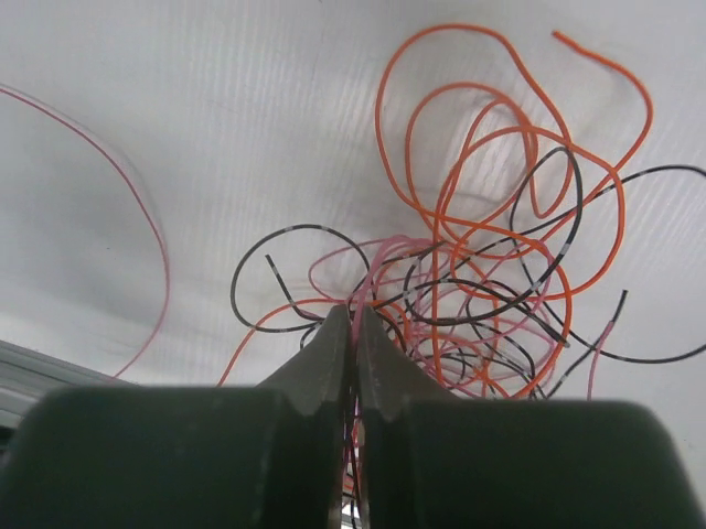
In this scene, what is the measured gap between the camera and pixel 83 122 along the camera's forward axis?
8.06 inches

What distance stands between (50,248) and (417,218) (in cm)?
19.9

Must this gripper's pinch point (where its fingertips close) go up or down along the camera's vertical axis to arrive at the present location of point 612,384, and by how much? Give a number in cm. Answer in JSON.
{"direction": "down", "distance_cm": 4.1}

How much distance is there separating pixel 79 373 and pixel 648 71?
0.333 metres

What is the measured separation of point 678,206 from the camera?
0.185m

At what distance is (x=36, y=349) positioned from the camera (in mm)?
261

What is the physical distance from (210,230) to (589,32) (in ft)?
0.612

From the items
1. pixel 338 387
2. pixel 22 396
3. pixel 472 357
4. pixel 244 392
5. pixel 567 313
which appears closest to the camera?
pixel 244 392

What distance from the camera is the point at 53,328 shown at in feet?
0.832

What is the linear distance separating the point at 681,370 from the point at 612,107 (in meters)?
0.135

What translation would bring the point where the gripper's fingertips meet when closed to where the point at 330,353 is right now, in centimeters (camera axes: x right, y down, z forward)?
(-0.4, 0.2, -4.9)

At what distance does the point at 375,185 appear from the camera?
197 millimetres

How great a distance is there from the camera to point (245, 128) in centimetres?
19.5

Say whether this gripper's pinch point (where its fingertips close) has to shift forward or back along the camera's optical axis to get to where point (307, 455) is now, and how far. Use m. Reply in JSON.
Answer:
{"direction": "back", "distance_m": 0.101}

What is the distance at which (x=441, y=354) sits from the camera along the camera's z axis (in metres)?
0.223

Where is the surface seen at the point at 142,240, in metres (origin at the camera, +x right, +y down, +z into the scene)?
(-0.110, -0.015, 0.223)

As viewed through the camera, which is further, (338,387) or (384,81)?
(384,81)

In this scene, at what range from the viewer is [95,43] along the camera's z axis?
0.191m

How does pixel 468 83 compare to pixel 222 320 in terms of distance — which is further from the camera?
pixel 222 320

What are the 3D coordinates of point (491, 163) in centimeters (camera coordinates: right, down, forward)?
(6.0, -4.7, 18.7)

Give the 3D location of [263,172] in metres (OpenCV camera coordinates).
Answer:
(-0.043, -0.046, 0.202)

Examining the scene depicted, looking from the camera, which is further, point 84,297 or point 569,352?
point 84,297

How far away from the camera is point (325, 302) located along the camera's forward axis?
22.2 centimetres

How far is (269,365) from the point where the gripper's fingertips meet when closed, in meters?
0.109

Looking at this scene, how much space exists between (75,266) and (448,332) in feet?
0.672

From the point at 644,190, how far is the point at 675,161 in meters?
0.015

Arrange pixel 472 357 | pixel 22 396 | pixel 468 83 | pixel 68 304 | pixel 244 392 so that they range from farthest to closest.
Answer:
pixel 22 396 > pixel 68 304 > pixel 472 357 > pixel 468 83 > pixel 244 392
